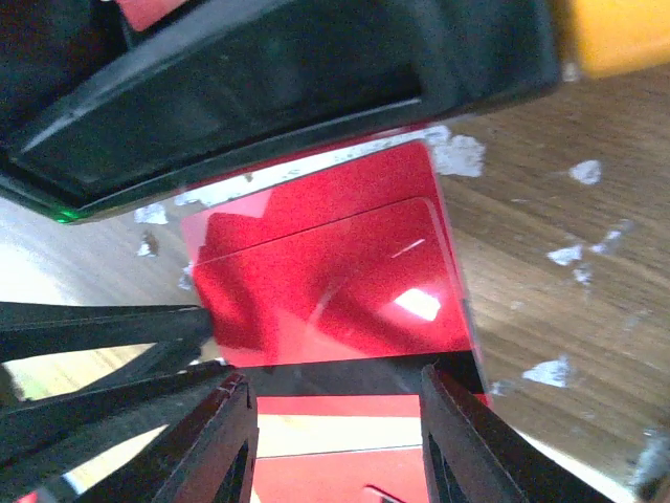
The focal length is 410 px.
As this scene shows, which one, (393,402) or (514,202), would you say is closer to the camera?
(514,202)

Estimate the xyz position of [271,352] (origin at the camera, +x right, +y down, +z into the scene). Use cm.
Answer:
(-2.0, 3.1, 12.7)

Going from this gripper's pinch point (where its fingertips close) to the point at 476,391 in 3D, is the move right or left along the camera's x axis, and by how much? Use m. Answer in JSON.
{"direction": "right", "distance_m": 0.033}

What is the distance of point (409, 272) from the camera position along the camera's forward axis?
9.7 centimetres

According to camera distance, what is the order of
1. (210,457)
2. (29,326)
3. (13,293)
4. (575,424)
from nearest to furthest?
(210,457) < (575,424) < (29,326) < (13,293)

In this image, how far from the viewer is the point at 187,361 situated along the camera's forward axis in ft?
0.458

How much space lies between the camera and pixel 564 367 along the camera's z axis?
0.278 feet

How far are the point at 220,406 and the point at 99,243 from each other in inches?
4.68

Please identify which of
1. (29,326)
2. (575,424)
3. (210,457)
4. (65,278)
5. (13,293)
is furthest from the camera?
(13,293)

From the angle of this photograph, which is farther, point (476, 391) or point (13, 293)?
point (13, 293)

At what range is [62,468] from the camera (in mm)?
85

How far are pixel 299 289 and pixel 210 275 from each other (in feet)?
0.116

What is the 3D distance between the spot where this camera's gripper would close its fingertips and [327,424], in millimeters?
34

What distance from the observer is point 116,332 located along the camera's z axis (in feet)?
0.399

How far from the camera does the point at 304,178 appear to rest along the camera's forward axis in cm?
10.5

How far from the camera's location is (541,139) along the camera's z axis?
0.250 feet

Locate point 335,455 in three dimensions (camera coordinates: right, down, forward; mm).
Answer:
(0, 62, 126)

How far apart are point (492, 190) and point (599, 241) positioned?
22 mm

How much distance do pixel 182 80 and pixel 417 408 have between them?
0.299 ft

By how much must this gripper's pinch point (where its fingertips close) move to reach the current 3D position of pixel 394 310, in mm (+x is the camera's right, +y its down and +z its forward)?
(14, -19, 6)

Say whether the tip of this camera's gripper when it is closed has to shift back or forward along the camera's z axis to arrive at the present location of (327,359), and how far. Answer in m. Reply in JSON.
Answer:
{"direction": "forward", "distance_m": 0.021}

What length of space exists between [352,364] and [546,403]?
0.158 ft

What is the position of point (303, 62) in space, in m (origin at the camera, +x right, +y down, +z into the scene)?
(-0.004, -0.025, 0.054)

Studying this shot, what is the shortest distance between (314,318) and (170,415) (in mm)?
44

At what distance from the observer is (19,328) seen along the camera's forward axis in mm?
107

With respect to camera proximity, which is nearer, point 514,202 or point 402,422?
point 514,202

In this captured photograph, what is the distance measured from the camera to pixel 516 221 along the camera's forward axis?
8.2cm
